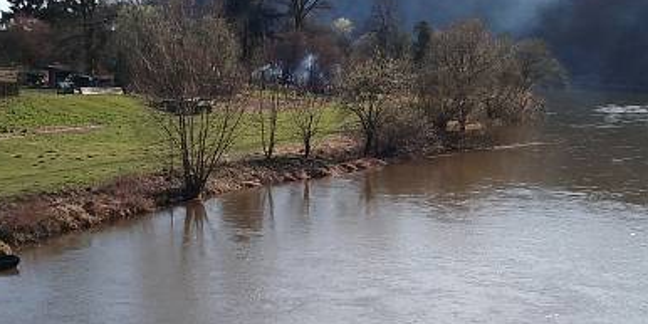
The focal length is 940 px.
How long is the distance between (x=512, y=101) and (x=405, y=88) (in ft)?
36.4

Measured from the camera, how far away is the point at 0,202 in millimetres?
28008

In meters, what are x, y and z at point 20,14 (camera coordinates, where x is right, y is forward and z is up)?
(-22.77, 71.07, 11.08)

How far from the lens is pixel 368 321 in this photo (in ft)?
63.2

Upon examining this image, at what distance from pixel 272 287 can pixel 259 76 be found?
31.0 metres

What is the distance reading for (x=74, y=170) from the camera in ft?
113

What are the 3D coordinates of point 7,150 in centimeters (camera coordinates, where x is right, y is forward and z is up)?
(-1284, 3811, 48)

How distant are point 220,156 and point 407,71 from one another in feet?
48.1

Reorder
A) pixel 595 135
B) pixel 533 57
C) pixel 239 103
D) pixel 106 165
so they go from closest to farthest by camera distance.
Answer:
pixel 106 165, pixel 239 103, pixel 595 135, pixel 533 57

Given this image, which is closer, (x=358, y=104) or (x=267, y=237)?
(x=267, y=237)

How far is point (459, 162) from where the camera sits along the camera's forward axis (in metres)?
45.0

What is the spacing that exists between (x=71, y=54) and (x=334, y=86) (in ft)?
88.1

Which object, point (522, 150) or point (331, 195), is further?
point (522, 150)

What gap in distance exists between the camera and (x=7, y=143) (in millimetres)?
39305

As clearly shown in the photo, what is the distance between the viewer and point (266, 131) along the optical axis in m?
49.5

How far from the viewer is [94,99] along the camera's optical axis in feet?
167

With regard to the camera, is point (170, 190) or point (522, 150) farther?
point (522, 150)

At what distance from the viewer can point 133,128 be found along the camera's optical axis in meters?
46.0

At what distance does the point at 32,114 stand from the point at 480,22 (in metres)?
25.3

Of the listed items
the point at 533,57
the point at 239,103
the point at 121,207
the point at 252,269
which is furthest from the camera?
the point at 533,57

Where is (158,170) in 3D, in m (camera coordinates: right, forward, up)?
(-6.24, 35.52, -0.32)

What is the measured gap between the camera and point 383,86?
45259mm

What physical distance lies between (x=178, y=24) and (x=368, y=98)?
10.8 meters
